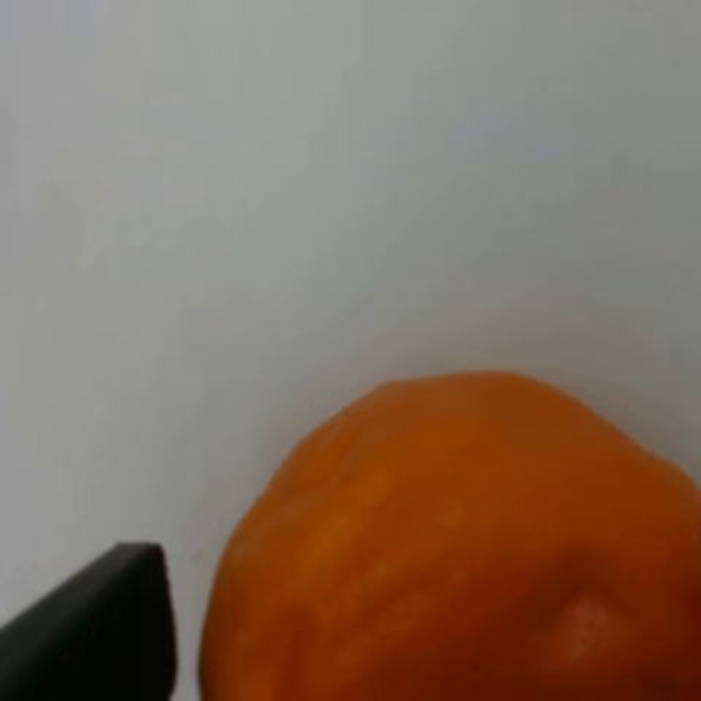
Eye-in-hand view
**how much sideways and how much vertical for the gripper to target the orange @ (482, 542)
[centimetres] Leave out the unit. Count right and up as positive.**
[-0.3, 1.9]

